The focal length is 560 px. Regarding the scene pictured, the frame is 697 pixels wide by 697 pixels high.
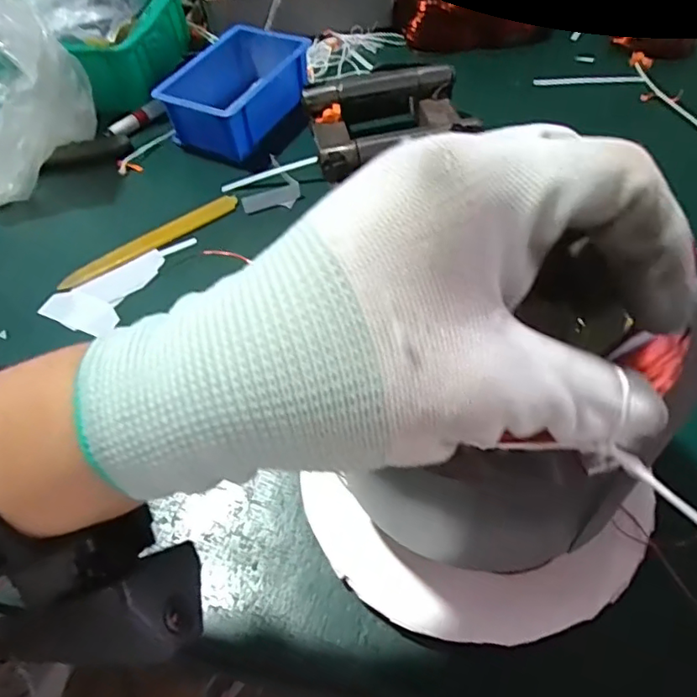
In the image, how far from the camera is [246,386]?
0.12 metres

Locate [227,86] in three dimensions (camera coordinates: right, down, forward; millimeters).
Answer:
(-127, -278, 587)

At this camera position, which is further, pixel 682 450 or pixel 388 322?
pixel 682 450

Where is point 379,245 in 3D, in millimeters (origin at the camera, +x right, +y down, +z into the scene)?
(7, -23, 126)

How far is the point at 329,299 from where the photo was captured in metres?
0.12

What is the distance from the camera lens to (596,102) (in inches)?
21.95

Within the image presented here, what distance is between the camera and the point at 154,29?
0.59m

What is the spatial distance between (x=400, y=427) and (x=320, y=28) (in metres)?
0.66

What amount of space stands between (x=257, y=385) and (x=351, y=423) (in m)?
0.02

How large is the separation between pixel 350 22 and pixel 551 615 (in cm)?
65.0

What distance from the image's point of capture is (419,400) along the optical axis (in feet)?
0.41

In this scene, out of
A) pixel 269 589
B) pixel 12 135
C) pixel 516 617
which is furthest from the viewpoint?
pixel 12 135

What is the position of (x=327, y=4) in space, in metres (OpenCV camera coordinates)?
(-0.025, -0.401, 0.647)

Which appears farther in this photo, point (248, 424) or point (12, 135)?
point (12, 135)

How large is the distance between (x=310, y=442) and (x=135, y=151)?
0.52m

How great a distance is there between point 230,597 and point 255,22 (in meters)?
0.60

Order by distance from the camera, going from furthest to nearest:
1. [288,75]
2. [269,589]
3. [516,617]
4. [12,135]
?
[288,75]
[12,135]
[269,589]
[516,617]

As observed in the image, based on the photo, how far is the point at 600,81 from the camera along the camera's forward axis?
1.878 ft

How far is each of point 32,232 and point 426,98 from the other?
384 millimetres

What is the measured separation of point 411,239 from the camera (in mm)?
126

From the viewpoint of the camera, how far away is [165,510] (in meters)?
0.34

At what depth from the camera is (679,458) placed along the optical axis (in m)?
0.32

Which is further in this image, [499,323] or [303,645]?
[303,645]
